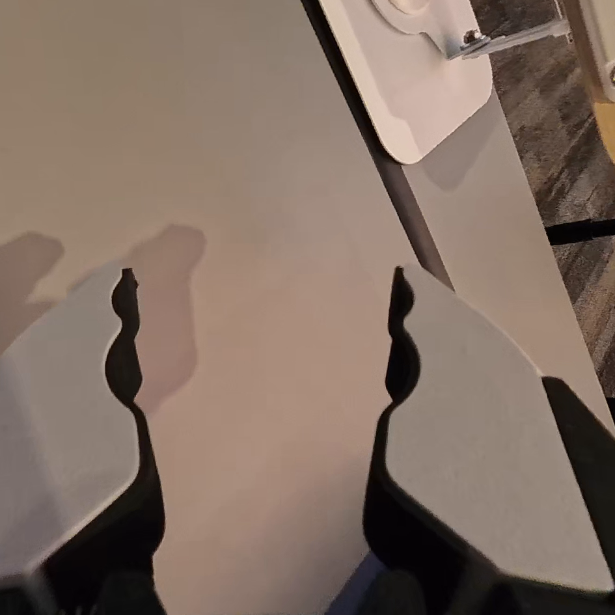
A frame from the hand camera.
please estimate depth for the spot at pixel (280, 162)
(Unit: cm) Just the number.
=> 27.9
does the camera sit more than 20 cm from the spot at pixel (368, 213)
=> Yes.
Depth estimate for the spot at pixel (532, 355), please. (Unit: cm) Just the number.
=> 45.6
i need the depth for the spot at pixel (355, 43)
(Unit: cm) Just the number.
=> 31.8
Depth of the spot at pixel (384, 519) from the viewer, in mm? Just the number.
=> 75
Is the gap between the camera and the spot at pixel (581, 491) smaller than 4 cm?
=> No.
